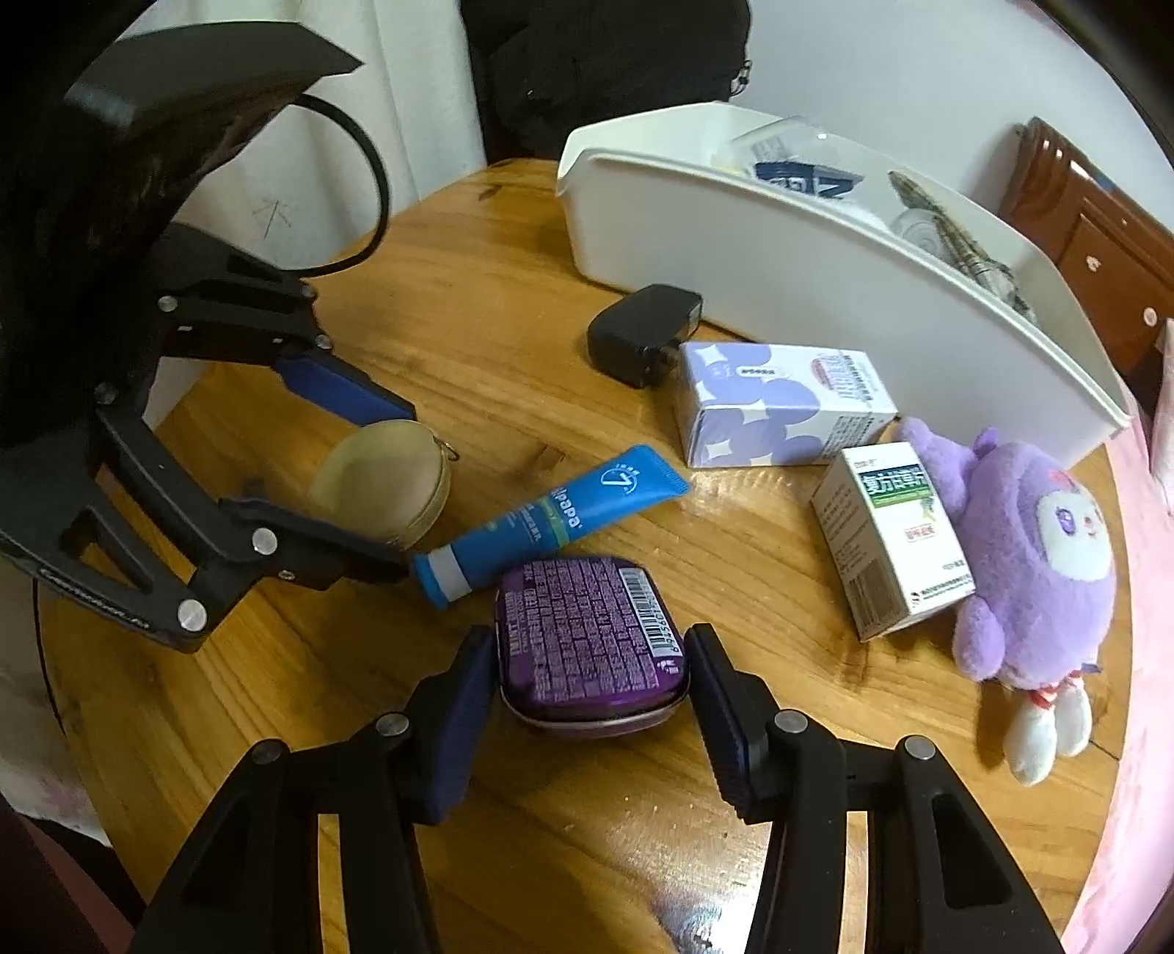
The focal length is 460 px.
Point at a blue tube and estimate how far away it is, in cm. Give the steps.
Pixel: (633, 481)
Opposite edges: (421, 584), (669, 465)
Span in the image = sqrt((669 - 421)**2 + (584 - 465)**2) = 275 px
Physical span ~ 9.1 cm
Distance from the camera = focal length * physical span / span in the image = 460 * 9.1 / 275 = 15.2 cm
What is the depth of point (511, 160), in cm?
36.9
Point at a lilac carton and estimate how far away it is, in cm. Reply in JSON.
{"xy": [752, 405], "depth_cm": 14.4}
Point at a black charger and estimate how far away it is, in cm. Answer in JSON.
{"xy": [633, 339], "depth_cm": 17.6}
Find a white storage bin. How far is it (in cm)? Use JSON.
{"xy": [780, 266], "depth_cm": 15.8}
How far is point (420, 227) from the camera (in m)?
0.29
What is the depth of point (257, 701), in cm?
12.8
